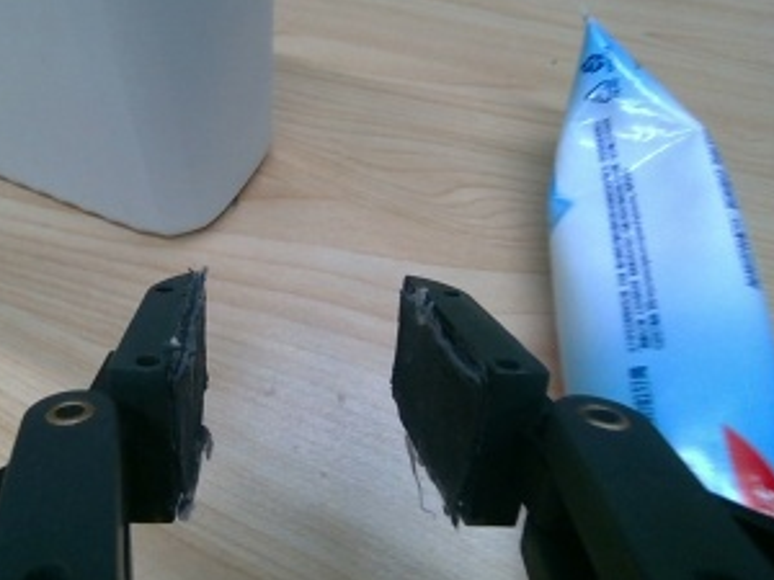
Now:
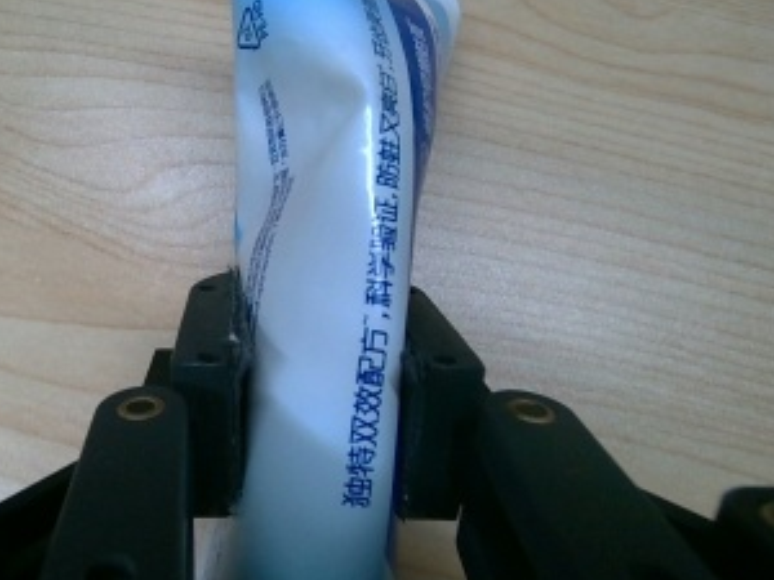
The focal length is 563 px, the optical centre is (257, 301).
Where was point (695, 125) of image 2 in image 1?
out of view
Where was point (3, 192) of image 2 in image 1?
[352, 189]
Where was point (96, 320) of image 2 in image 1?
[427, 260]
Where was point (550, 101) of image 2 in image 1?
hidden
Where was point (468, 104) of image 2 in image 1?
hidden
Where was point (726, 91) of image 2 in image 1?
out of view
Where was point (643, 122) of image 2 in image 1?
[770, 190]
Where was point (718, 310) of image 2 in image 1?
out of view
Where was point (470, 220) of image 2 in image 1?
hidden
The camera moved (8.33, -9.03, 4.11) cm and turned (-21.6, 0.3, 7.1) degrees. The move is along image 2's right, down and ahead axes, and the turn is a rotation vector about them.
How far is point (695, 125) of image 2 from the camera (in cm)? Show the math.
Match in image 1: out of view, so can't triangulate
Depth by eye ≈ 12.3 cm
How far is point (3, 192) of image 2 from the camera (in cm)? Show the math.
Match in image 1: (352, 189)
Lens distortion: small
Without the rotation = (352, 189) rotated by (21.6, -0.3, -7.1) degrees = (333, -75)
Parallax in x = 333 − 3 = 330 px
Pixels from centre = 333 − 257 = 76 px
Depth = (focal length × move right − pixels from centre × move ahead) ÷ parallax = (563 × 8.33 − 76 × 4.11) ÷ 330 = (4689.79 − 312.36) ÷ 330 = 4377.43 ÷ 330 = 13.3 cm
